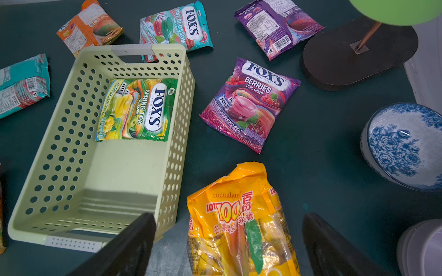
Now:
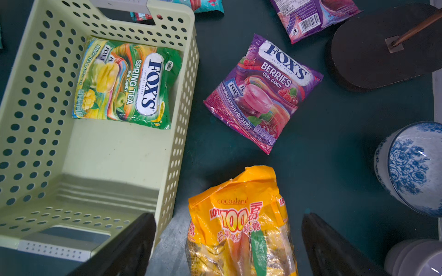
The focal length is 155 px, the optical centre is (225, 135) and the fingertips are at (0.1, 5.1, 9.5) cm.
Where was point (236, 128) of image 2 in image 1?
[228, 134]
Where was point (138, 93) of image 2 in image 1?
[146, 114]
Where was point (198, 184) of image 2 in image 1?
[199, 188]
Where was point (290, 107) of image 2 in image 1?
[273, 109]
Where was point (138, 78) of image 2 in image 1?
[146, 103]
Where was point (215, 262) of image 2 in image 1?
[215, 257]
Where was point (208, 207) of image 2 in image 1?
[205, 202]
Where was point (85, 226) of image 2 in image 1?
[99, 228]
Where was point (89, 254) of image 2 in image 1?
[100, 245]
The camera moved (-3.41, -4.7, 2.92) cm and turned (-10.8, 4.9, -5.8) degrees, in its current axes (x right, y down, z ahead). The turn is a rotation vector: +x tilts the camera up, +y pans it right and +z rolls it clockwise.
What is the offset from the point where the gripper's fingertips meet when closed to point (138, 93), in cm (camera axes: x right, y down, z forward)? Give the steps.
In image 1: (146, 114)
Lens distortion: small
Corrected for the turn = (146, 114) rotated by (10.8, -4.9, 5.8) degrees = (128, 72)
Disparity in y = 72 - 93 = -21 px
Pixels from centre = 72 - 135 = -63 px
Depth = (focal length * move down - pixels from centre * move ahead) / disparity = (155 * (-4.7) - (-63) * 2.92) / (-21) = (-728.5 - (-183.96)) / (-21) = -544.54 / (-21) = 25.9 cm
Right of the camera ≈ -14.6 cm
Down from the camera ≈ -6.5 cm
Offset = (right, down, depth) - fingertips = (-14.6, -6.5, 25.9) - (0.1, 5.1, 9.5) = (-14.7, -11.6, 16.4) cm
Between the fingers? no
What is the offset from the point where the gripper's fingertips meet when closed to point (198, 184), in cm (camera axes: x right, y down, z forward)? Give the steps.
In image 1: (199, 188)
Lens distortion: small
Corrected for the turn = (199, 188) rotated by (10.8, -4.9, 5.8) degrees = (183, 154)
Disparity in y = 154 - 184 = -30 px
Pixels from centre = 154 - 135 = 19 px
Depth = (focal length * move down - pixels from centre * move ahead) / disparity = (155 * (-4.7) - 19 * 2.92) / (-30) = (-728.5 - 55.48) / (-30) = -783.98 / (-30) = 26.1 cm
Right of the camera ≈ -4.5 cm
Down from the camera ≈ 7.8 cm
Offset = (right, down, depth) - fingertips = (-4.5, 7.8, 26.1) - (0.1, 5.1, 9.5) = (-4.6, 2.7, 16.6) cm
Between the fingers? no
